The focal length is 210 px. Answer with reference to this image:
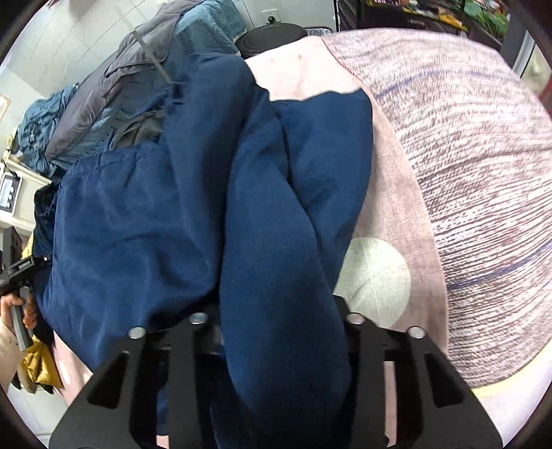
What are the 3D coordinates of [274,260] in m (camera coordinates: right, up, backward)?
(0.000, -0.014, -0.090)

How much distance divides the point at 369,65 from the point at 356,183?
16.1 centimetres

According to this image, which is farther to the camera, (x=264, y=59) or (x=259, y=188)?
(x=264, y=59)

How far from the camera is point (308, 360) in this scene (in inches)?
2.54

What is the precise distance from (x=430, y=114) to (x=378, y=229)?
0.12 metres

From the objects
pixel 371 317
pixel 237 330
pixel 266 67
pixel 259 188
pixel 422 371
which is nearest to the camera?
pixel 422 371

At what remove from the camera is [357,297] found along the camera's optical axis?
0.16m

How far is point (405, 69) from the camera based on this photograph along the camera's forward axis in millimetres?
145

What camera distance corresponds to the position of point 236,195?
0.12 metres

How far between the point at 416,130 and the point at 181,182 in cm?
18.5

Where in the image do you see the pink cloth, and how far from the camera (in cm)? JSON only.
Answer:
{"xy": [390, 221], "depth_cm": 15.4}

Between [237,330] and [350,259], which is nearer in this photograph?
[237,330]

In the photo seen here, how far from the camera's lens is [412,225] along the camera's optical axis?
0.14 meters

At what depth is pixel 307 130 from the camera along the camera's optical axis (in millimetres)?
141

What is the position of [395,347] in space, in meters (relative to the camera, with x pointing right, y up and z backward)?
(0.049, -0.049, -0.065)

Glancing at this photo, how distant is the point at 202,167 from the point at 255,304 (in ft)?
0.25

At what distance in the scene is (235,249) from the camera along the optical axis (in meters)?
0.10

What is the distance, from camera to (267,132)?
13.2 cm

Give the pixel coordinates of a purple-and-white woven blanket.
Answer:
(465, 155)

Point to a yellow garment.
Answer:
(37, 362)
